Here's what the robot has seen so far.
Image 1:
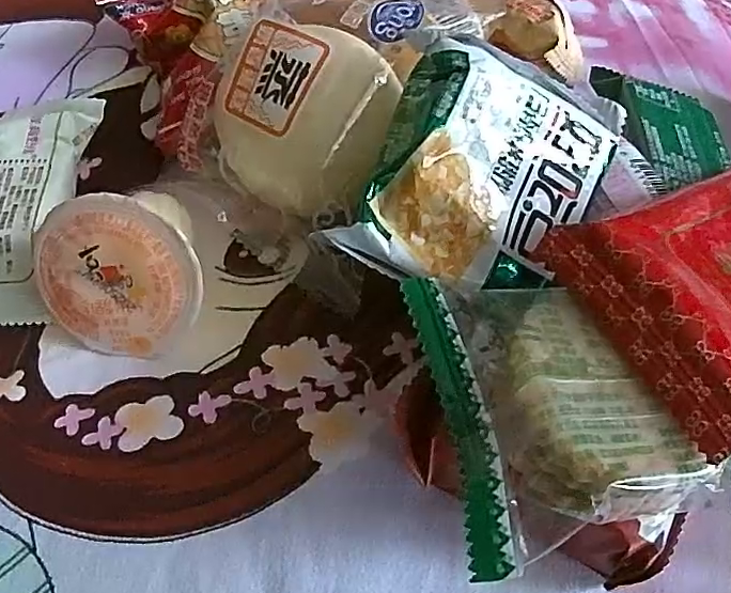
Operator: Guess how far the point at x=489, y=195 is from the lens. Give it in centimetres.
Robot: About 15.8 centimetres.
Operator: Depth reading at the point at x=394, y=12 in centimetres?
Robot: About 16.6 centimetres.
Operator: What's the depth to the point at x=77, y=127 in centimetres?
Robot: About 19.9 centimetres.
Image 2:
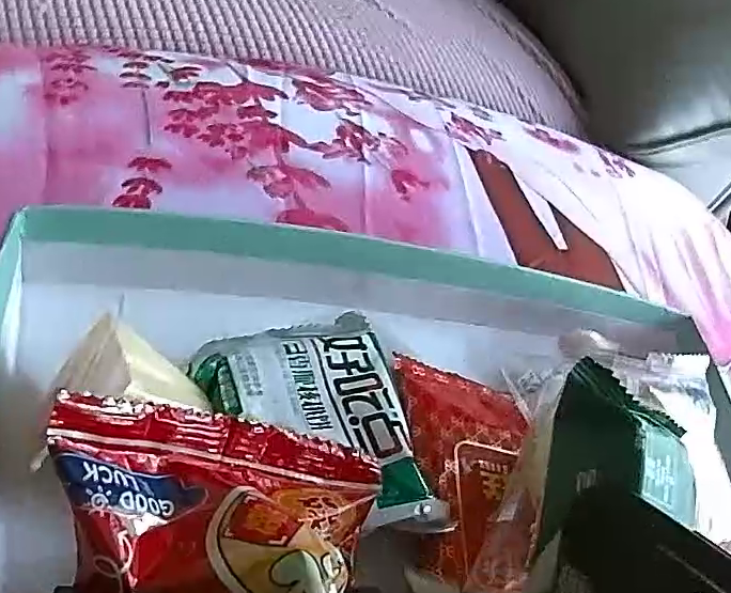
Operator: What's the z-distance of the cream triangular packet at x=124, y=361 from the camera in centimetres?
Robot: About 13.2 centimetres.
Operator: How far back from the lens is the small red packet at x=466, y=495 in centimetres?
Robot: About 18.4 centimetres.
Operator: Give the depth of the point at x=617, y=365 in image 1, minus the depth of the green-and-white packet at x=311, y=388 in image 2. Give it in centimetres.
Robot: -3.9 centimetres.
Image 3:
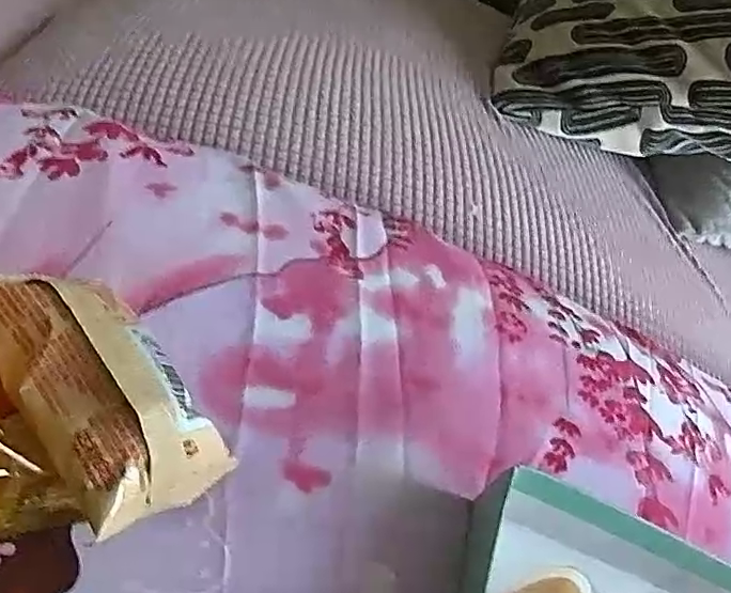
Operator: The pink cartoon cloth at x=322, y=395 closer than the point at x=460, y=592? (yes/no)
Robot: No.
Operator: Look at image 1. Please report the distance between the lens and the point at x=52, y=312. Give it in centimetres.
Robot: About 16.4 centimetres.
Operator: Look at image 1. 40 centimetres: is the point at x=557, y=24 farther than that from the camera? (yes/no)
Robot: No.
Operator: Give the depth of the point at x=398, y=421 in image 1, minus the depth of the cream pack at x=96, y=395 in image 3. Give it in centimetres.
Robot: -2.2 centimetres.
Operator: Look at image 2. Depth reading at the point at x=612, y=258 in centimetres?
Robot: About 34.5 centimetres.
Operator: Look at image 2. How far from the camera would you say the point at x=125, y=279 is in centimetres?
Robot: About 18.9 centimetres.
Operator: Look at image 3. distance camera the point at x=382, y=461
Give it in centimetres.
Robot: About 23.9 centimetres.
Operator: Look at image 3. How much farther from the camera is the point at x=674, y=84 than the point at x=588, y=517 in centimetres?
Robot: About 20.4 centimetres.
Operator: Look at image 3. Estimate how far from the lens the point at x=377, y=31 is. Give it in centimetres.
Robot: About 51.1 centimetres.
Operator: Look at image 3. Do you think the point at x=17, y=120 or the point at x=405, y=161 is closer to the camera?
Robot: The point at x=17, y=120.
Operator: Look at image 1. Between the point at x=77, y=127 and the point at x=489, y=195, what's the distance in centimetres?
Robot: About 13.3 centimetres.
